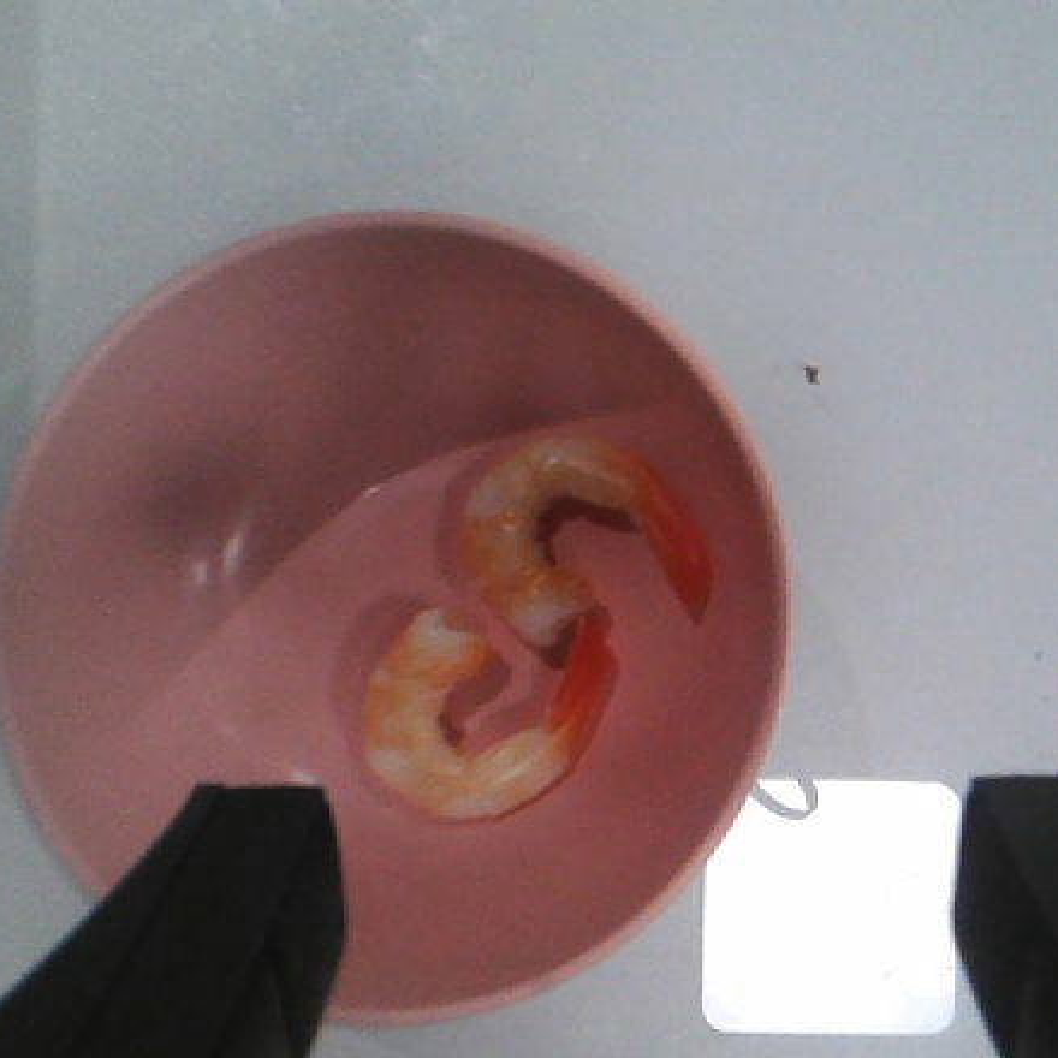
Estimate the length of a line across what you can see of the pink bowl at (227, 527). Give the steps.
Real span ≈ 13.4 cm
Edge pixels: (40, 425), (749, 786)
Apparent span = sqrt((749 - 40)^2 + (786 - 425)^2) = 796 px
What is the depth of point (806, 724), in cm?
26.2
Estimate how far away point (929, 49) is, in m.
0.265
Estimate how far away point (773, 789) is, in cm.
26.2
